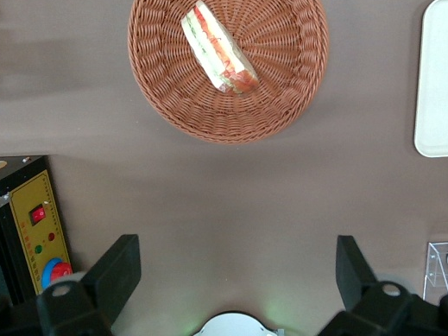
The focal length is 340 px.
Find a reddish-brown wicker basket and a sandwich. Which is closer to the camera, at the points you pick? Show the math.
Reddish-brown wicker basket: at (280, 98), depth ≈ 54.1 cm
Sandwich: at (218, 50), depth ≈ 44.4 cm
Comparison: 44.4 < 54.1
Closer to the camera: sandwich
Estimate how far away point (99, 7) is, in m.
0.523
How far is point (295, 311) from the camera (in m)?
0.695
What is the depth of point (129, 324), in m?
0.703
